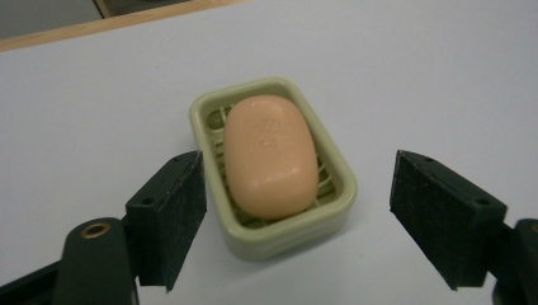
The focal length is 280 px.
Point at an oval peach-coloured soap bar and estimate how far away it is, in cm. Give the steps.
Position in the image: (269, 150)
Edges: (225, 165), (314, 148)
Size in the image = √((314 - 225)² + (165 - 148)²) = 91 px
Actual size ≈ 5.5 cm
Distance from the camera = focal length · actual size / size in the image = 280 · 5.5 / 91 = 16.9 cm
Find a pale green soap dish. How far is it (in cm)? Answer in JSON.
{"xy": [260, 238], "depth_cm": 14.6}
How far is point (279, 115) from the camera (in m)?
0.180
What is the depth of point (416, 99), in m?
0.251
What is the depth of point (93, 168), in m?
0.208
